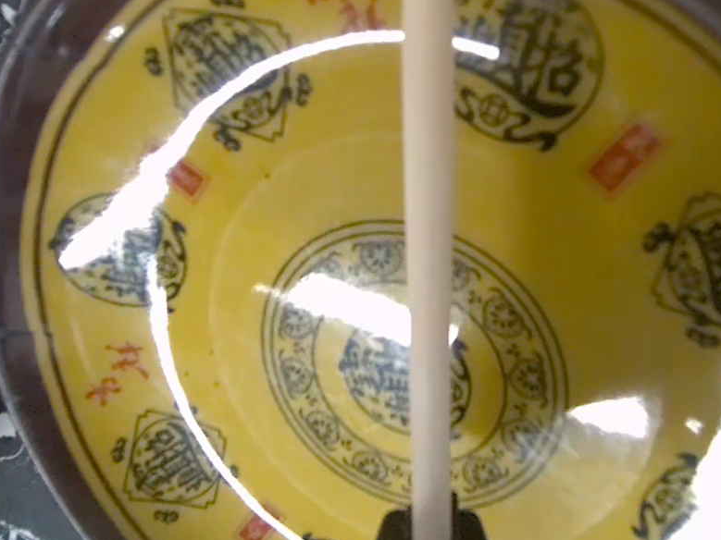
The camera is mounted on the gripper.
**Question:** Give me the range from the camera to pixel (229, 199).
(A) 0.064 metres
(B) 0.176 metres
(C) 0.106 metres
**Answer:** C

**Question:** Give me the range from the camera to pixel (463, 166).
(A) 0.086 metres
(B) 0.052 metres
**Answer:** A

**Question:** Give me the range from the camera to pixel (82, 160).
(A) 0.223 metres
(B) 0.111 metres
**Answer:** B

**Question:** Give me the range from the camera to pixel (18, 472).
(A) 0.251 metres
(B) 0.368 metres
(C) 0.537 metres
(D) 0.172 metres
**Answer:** D

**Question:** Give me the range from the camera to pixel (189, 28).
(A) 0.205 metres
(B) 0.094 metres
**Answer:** B

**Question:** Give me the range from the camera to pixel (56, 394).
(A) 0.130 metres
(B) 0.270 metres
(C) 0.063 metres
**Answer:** A

